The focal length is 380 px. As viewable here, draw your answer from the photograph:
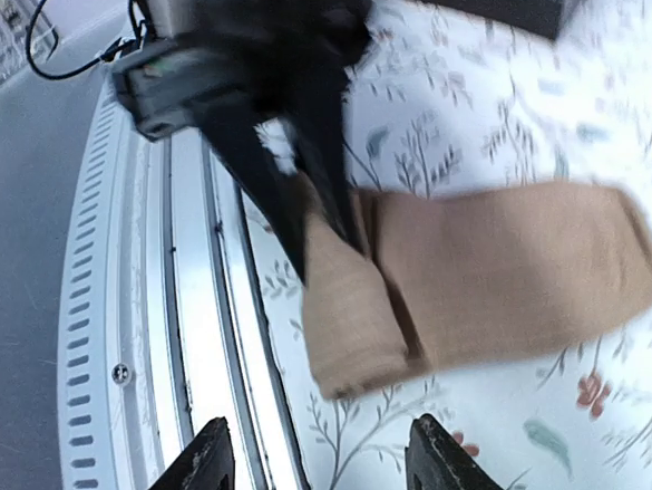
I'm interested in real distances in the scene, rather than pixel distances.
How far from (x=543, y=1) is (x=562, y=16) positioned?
0.063ft

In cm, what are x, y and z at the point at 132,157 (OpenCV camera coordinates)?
(-14.1, -6.3, 24.8)

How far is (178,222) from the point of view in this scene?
0.21m

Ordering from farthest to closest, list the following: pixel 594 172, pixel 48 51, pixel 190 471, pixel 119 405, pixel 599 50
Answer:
pixel 48 51
pixel 599 50
pixel 594 172
pixel 119 405
pixel 190 471

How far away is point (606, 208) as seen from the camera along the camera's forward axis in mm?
153

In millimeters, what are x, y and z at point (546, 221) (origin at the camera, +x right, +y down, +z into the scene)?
(104, -11, 159)

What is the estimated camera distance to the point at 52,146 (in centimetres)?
29.0

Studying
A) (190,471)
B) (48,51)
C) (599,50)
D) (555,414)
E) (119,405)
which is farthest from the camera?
(48,51)

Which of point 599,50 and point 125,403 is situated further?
point 599,50

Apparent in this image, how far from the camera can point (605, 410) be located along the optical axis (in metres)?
0.12

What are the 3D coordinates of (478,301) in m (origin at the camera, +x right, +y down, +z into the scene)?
(0.063, 0.024, 0.148)

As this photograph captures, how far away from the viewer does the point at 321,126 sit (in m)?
0.12

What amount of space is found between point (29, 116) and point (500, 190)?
1.651ft

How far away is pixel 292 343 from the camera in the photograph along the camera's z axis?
16.1 cm

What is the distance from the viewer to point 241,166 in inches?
4.76

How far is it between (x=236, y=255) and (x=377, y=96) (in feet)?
0.45

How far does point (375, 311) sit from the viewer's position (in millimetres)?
125

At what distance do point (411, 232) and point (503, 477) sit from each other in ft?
0.36

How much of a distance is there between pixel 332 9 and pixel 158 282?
0.16 meters

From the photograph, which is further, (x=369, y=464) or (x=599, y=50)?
(x=599, y=50)

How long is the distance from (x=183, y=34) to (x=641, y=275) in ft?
0.70

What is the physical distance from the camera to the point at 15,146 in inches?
12.60

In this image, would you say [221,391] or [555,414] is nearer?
[555,414]
